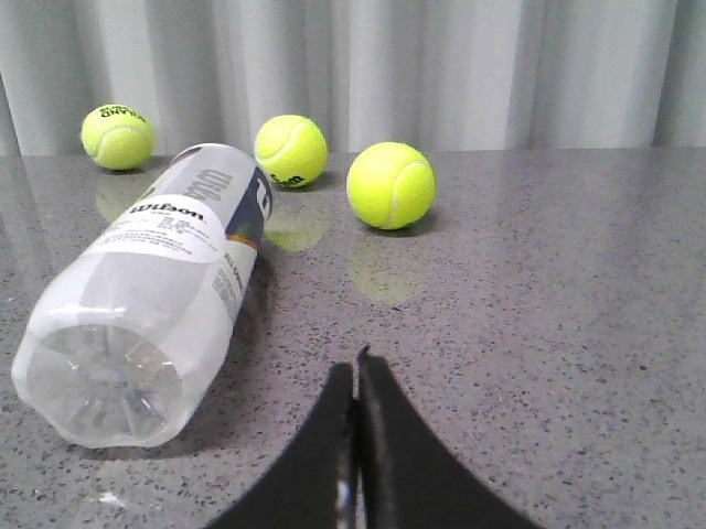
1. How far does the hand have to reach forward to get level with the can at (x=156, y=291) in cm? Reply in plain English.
I'd say 9.2 cm.
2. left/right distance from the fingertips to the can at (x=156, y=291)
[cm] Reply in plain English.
7.8 cm left to line up with the can at (x=156, y=291).
